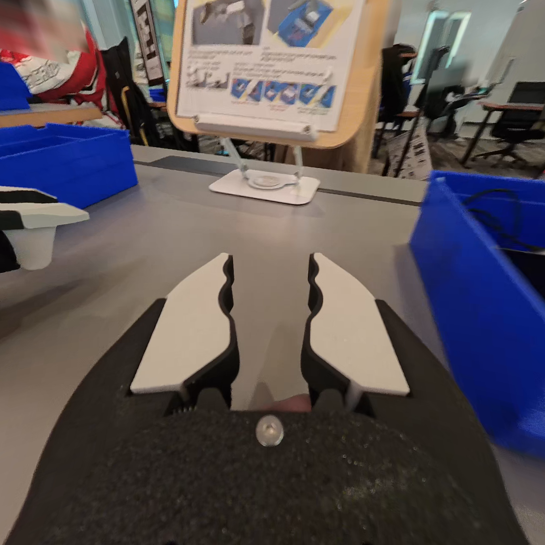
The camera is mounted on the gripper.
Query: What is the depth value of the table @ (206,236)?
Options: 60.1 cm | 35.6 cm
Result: 35.6 cm
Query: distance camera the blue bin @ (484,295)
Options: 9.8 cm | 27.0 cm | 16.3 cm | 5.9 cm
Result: 16.3 cm
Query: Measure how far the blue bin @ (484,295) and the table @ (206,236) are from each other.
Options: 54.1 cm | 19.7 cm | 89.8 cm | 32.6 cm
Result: 32.6 cm
